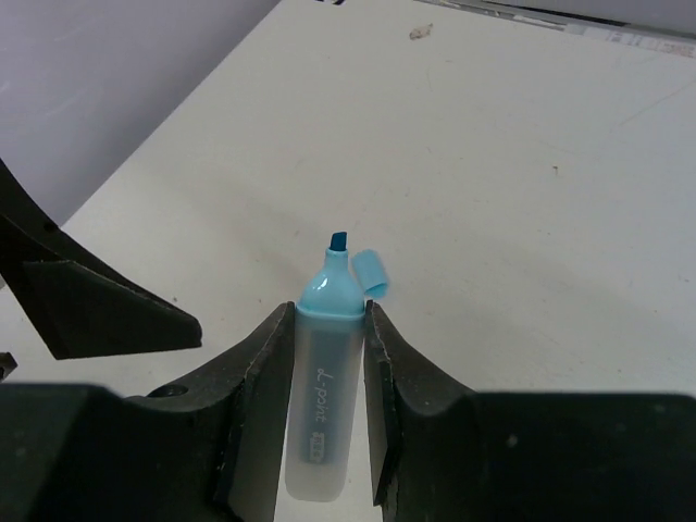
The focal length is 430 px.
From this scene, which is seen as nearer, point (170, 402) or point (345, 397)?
point (170, 402)

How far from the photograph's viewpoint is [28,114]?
1.746 feet

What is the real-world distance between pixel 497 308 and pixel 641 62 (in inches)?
11.67

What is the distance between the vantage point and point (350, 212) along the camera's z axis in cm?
44.4

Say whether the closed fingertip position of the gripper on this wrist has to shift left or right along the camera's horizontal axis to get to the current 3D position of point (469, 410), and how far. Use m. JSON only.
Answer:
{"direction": "right", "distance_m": 0.016}

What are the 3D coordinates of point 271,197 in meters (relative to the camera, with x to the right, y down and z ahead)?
(-0.088, -0.080, 0.486)

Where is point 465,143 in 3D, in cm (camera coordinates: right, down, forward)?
(12.2, -12.8, 43.9)

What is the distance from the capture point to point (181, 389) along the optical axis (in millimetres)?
76

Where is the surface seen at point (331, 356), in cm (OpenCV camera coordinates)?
(-0.6, 2.9, 14.1)

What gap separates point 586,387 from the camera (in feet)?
1.020

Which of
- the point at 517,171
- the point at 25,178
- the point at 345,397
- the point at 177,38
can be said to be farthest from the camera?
the point at 177,38

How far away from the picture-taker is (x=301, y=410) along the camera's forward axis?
147 mm

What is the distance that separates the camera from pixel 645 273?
0.333 metres

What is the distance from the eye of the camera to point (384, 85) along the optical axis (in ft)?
1.676

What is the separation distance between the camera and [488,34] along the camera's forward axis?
0.498m

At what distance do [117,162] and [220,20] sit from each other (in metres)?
0.269

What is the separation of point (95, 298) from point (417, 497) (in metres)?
0.180

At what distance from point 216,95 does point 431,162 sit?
345mm

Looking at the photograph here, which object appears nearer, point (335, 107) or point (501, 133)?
point (501, 133)

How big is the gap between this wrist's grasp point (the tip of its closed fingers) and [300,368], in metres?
0.021

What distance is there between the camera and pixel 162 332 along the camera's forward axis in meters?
0.196

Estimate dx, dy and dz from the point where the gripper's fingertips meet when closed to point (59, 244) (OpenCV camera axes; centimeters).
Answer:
(-12.0, -2.7, 3.4)

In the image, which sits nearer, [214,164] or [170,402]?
[170,402]

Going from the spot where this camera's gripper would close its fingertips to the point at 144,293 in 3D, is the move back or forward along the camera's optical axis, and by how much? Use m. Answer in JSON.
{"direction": "forward", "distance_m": 0.041}

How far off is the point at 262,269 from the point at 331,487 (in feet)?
1.012

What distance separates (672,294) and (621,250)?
4.8 cm

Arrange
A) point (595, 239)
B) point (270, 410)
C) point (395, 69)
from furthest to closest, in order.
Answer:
1. point (395, 69)
2. point (595, 239)
3. point (270, 410)
